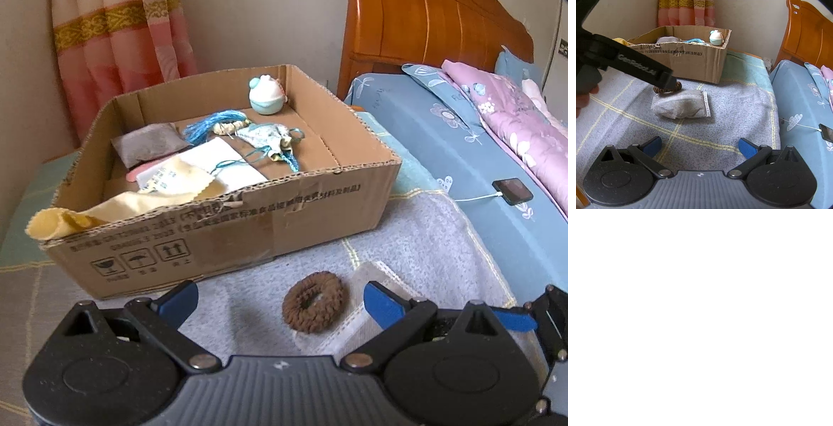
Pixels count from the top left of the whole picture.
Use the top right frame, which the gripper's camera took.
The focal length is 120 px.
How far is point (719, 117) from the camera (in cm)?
18.0
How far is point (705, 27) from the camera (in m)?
0.342
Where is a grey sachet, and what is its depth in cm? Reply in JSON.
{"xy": [682, 105], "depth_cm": 17.1}
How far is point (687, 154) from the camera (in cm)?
14.1
